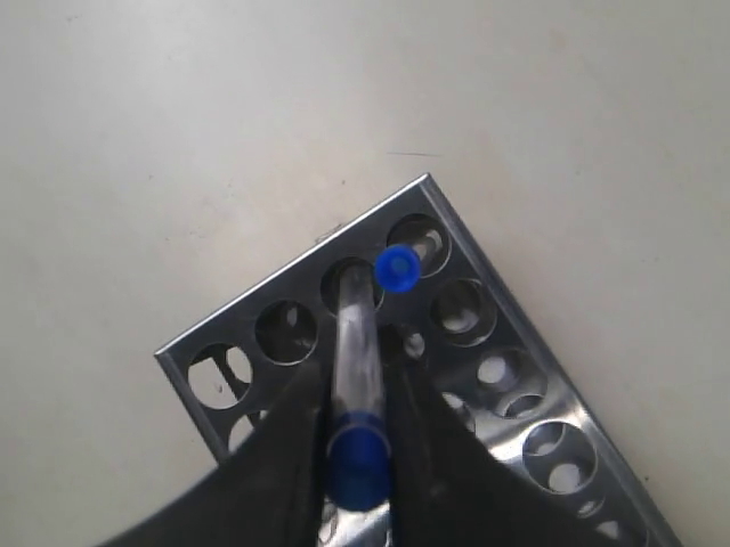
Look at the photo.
(1) Tell me the distance between the camera and the surface at column 313, row 242. I need it in mm.
Solution: From the lens, the surface at column 313, row 242 is about 270 millimeters away.
(2) Report the point-to-point distance between the surface at column 443, row 31 and the surface at column 184, row 490. I need it in mm.
Solution: Taking depth into account, the surface at column 443, row 31 and the surface at column 184, row 490 are 251 millimeters apart.
(3) How far away does the surface at column 682, row 99 sit from the point where this was shot? I need it in mm.
Solution: In this image, the depth of the surface at column 682, row 99 is roughly 259 millimeters.
(4) Where along the depth axis is the surface at column 443, row 31, counting from the camera? I need it in mm.
Solution: Measured from the camera, the surface at column 443, row 31 is 271 millimeters away.
(5) Work out how far the surface at column 283, row 29 is from the camera's viewpoint. I need it in mm.
Solution: The scene depth at the surface at column 283, row 29 is 279 millimeters.
(6) Checking: how far is the surface at column 184, row 490 from my camera right now? I need it in mm.
Solution: As far as I can tell, the surface at column 184, row 490 is 269 millimeters from the camera.
(7) From the camera, how far is the surface at column 167, row 64? I need it in mm.
Solution: The distance between the lens and the surface at column 167, row 64 is 283 millimeters.
